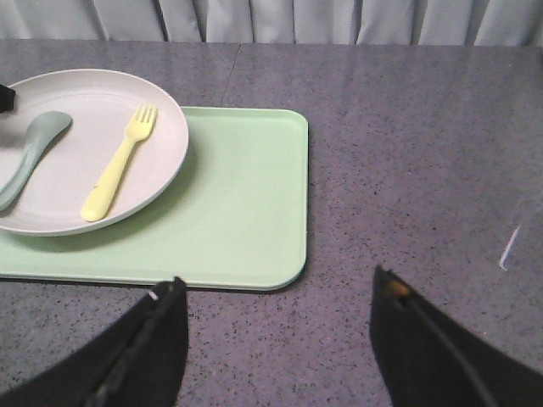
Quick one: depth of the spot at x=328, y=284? About 0.347 m
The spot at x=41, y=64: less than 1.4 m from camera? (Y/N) Y
